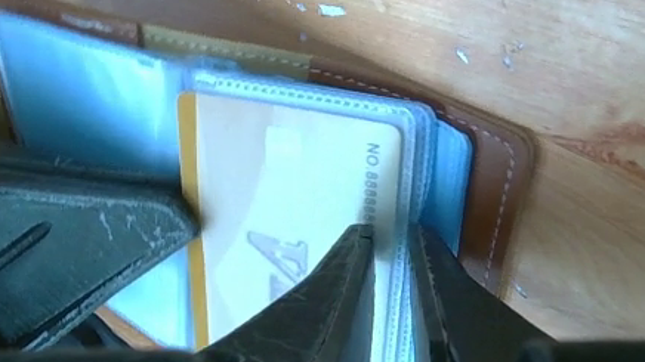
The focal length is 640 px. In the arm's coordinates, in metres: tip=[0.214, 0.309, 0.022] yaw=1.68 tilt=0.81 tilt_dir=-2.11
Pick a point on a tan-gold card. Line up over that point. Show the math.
Tan-gold card: pixel (272, 207)
Where the gripper would land: (409, 219)
Offset right in the picture ≈ -0.023 m
Offset up in the picture ≈ 0.005 m
Picture right, in the arm's axes = (cos(yaw), sin(yaw)) = (cos(1.68), sin(1.68)) = (-0.109, 0.994)
Picture up, in the arm's axes = (-sin(yaw), cos(yaw)) = (-0.994, -0.109)
Move = offset right · picture right + offset up · picture up = -0.023 · (-0.109, 0.994) + 0.005 · (-0.994, -0.109) = (-0.002, -0.023) m
Target = tip + move = (0.214, 0.309) + (-0.002, -0.023) = (0.212, 0.286) m
Distance to move = √((-0.002)² + (-0.023)²) = 0.023 m
Lined up already (within 0.02 m)? 0.023 ≥ 0.02, so no
